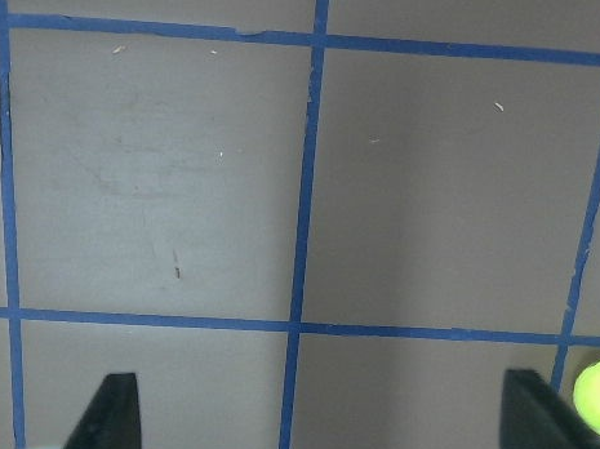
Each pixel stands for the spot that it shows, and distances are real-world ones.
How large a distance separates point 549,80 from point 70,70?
37.3 cm

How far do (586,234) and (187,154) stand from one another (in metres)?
0.339

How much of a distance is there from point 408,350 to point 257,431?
0.156 metres

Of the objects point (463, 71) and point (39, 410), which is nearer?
point (463, 71)

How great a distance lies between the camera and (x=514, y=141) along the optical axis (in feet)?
1.622

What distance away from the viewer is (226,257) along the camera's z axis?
19.82 inches

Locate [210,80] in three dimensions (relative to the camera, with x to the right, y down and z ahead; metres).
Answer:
(-0.069, -0.112, 0.468)

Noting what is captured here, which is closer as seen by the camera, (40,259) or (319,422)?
(40,259)

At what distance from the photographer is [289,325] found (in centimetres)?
52.2

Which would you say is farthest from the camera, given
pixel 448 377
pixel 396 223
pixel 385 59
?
pixel 448 377

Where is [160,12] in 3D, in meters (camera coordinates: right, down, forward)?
(-0.105, -0.160, 0.453)

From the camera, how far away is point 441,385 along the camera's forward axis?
54.6 cm

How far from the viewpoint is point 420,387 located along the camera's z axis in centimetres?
54.5

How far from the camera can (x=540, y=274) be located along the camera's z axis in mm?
524

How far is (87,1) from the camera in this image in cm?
44.8

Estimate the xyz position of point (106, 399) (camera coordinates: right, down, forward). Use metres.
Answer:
(-0.041, 0.037, 0.126)

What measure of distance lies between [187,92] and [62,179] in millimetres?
124

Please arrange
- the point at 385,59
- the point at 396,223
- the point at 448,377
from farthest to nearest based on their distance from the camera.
the point at 448,377
the point at 396,223
the point at 385,59

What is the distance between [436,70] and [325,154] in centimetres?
10.7

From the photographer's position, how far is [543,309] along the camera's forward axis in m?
0.533

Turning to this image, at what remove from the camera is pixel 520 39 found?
1.558 ft

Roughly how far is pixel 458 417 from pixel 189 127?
35.3cm
